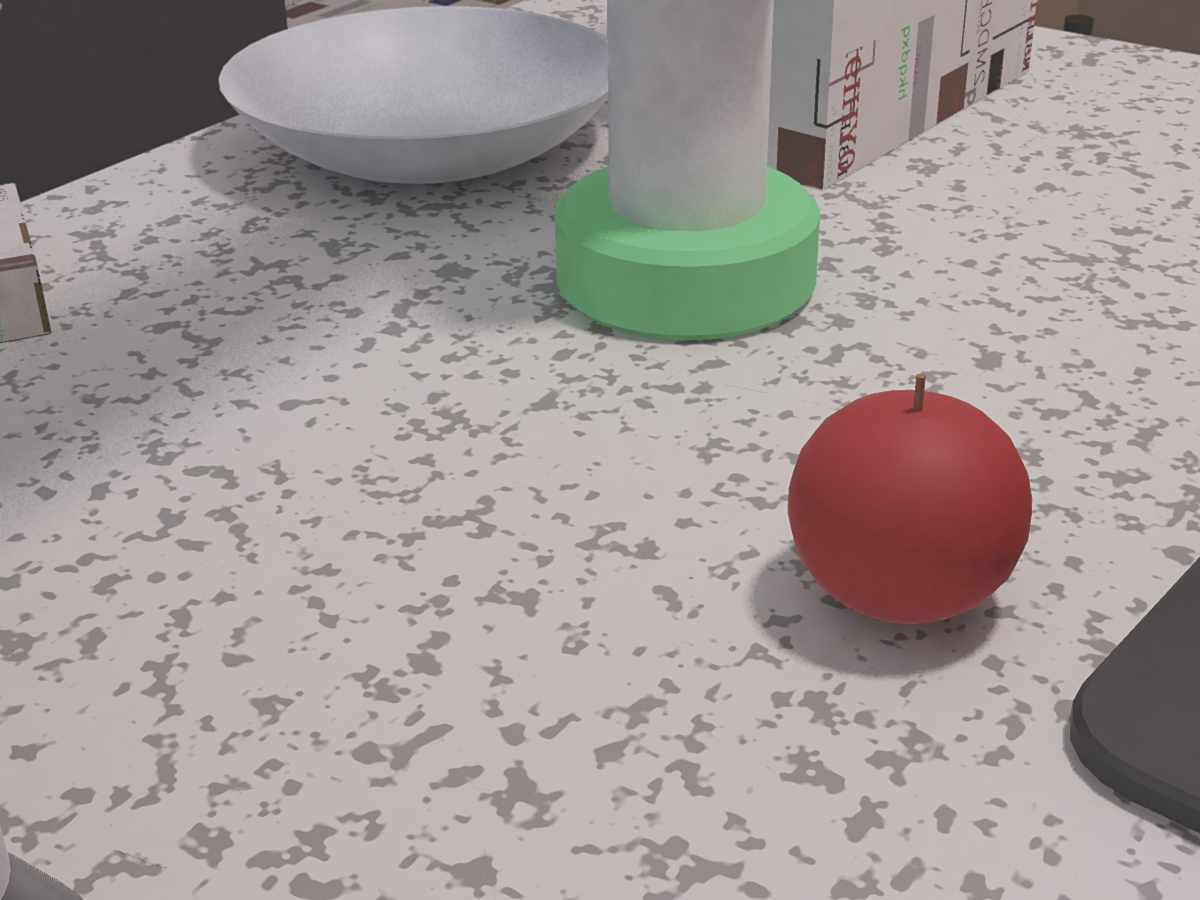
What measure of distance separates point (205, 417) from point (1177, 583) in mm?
311

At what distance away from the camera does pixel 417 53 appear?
0.82 m

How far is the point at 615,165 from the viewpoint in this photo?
60.7cm

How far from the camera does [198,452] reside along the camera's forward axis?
21.42 inches

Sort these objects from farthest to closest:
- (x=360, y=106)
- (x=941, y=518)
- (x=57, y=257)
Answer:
(x=360, y=106), (x=57, y=257), (x=941, y=518)

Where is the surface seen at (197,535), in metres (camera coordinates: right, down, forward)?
(-0.120, 0.026, 0.503)

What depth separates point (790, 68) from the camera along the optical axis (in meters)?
0.70

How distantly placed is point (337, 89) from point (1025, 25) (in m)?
0.34

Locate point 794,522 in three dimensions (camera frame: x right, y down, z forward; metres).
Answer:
(0.052, 0.019, 0.452)

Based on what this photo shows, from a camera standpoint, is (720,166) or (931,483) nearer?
(931,483)

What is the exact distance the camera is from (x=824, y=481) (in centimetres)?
43.8

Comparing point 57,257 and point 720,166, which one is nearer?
point 720,166

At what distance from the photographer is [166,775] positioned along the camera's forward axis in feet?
1.36

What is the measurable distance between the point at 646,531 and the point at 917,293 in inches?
7.48

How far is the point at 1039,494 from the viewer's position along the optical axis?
516 mm

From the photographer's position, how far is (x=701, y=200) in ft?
1.95

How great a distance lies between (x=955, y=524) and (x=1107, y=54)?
527 millimetres
